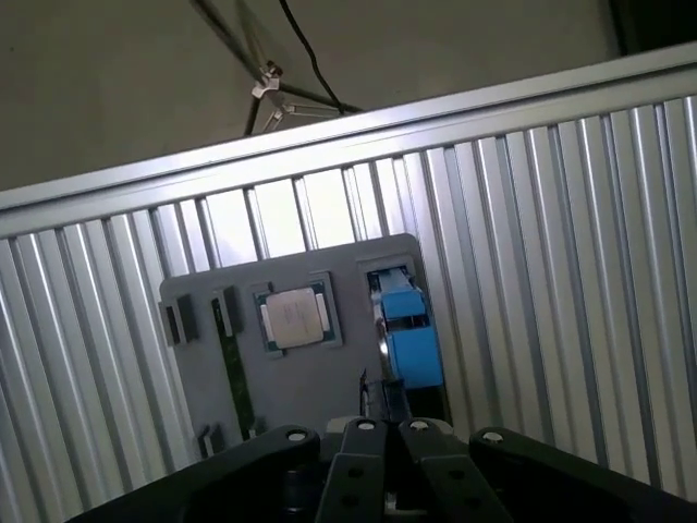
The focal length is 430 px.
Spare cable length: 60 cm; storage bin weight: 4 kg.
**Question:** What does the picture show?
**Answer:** A black gripper reaches toward a grey plate holding a square chip, a green strip and a blue part, set against a ridged metal surface.

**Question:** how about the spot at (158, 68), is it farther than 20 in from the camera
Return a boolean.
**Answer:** true

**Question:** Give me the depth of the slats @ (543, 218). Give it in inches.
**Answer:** about 13.1 in

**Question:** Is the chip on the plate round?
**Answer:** No, it's square.

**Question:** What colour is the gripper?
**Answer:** Black

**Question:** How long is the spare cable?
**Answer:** 60 cm

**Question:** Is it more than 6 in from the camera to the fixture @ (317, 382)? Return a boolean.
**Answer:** true

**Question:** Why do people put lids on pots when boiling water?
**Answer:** A lid traps heat, so the water boils faster.

